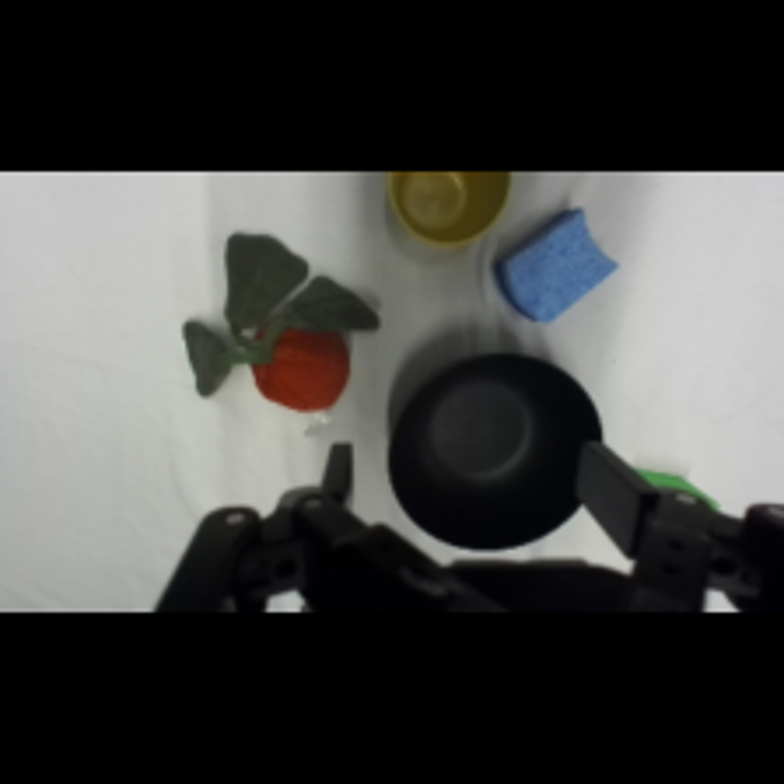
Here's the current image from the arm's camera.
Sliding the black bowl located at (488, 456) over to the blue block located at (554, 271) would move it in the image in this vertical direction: up.
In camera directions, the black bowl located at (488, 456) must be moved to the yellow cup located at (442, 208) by 51 millimetres to the left, 214 millimetres up and 62 millimetres back.
